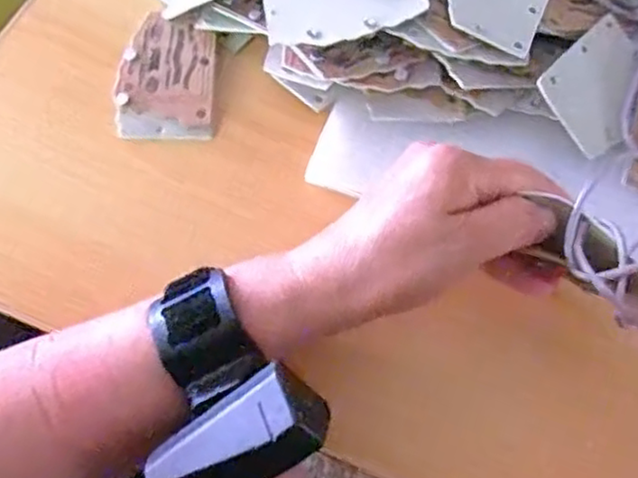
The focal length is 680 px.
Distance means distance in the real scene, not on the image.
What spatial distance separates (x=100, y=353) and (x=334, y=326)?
0.316 feet

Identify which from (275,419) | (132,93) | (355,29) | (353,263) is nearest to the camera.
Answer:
(275,419)

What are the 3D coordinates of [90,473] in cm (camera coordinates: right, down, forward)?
(-9.5, 9.8, 29.6)

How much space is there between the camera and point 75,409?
0.282 m

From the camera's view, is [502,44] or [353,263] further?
[502,44]

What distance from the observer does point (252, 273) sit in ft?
0.958

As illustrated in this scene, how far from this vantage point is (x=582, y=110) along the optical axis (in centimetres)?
35.6

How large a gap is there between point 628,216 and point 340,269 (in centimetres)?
16.4

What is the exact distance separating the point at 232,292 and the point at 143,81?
16.8cm

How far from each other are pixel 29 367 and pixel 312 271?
4.88 inches

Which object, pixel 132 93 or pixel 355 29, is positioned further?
pixel 132 93

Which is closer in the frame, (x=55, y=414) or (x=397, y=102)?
(x=55, y=414)

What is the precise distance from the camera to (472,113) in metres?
0.363

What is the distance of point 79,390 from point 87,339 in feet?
0.072

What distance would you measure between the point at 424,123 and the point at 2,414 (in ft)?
0.796

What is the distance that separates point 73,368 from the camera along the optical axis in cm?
28.7

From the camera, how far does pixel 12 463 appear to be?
28.4 cm

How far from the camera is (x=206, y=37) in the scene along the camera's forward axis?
0.400m

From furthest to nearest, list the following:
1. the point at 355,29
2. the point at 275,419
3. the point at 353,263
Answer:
the point at 355,29 > the point at 353,263 > the point at 275,419

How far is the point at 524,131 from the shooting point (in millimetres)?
362

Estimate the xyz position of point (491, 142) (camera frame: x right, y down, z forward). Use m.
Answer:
(0.093, -0.052, 0.361)

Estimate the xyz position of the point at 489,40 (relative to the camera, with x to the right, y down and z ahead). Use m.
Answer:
(0.090, -0.105, 0.351)

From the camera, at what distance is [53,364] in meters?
0.290
